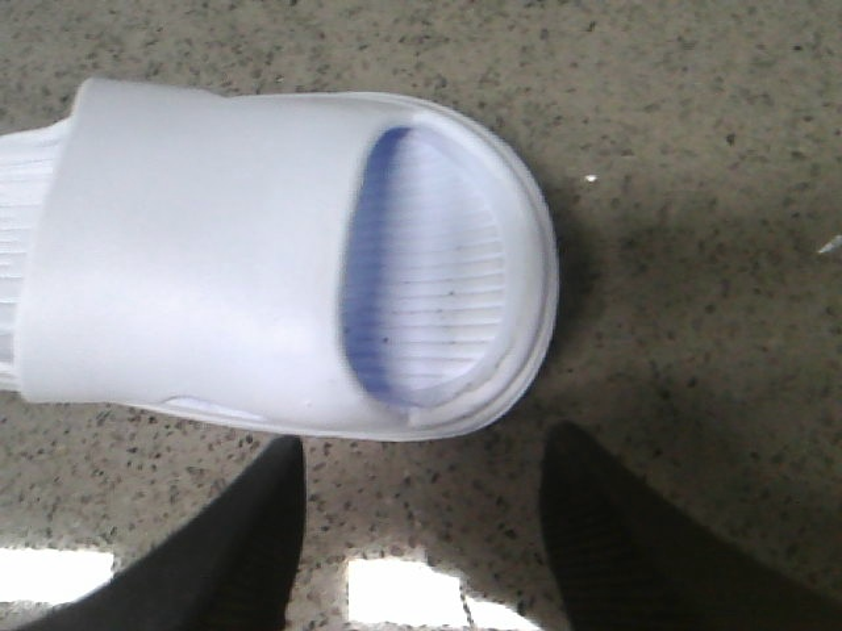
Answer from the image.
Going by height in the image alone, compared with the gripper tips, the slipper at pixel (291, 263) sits higher.
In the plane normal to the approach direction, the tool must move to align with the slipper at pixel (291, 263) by 3.2 cm left and 2.6 cm up.
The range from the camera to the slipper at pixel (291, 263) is 15.3 cm.
